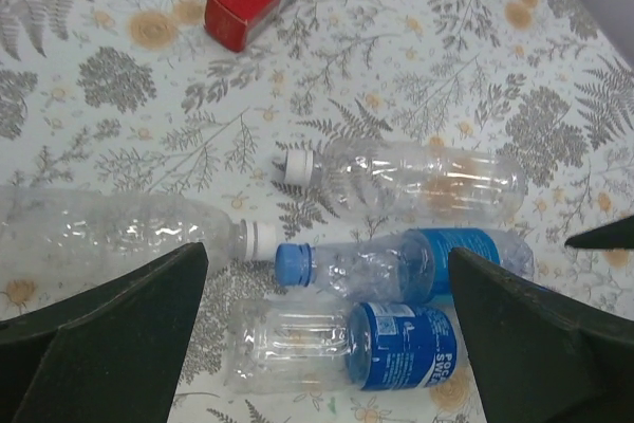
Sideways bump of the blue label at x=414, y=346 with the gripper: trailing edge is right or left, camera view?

left

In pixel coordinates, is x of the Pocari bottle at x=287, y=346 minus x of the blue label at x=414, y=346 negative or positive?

negative

